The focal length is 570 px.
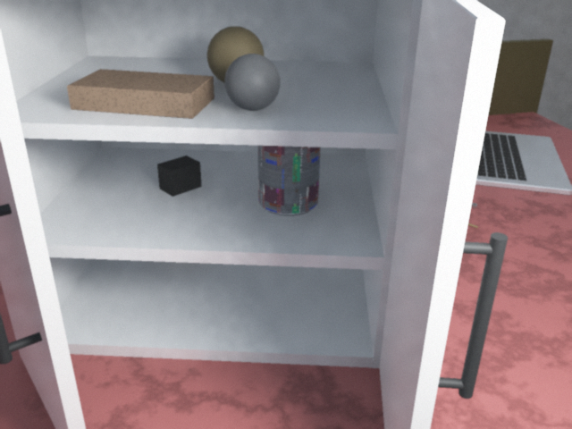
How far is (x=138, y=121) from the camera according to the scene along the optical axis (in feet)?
1.836

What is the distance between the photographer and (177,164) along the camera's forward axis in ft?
2.382

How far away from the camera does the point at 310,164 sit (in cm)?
65.7

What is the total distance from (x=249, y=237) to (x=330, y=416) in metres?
0.210

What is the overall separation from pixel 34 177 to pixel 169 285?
23.0cm

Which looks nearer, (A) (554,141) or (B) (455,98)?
(B) (455,98)

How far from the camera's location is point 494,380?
0.659 meters

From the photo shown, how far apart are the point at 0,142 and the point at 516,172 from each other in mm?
1019

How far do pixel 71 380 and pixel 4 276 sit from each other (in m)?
0.160

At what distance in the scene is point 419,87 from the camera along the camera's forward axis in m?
0.472

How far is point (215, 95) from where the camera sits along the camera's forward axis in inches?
25.34

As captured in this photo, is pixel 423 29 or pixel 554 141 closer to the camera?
pixel 423 29

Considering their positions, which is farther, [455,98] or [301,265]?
[301,265]

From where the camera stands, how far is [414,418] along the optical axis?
424mm

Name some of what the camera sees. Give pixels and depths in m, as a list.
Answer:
- box [142,93]: 0.566 m
- block [179,175]: 0.719 m
- ball [231,48]: 0.635 m

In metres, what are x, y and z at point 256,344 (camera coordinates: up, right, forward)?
(-0.155, -0.036, 0.684)

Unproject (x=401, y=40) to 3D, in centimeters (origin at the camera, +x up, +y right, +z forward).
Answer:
(16.3, 10.8, 53.6)

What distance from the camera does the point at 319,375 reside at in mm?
661
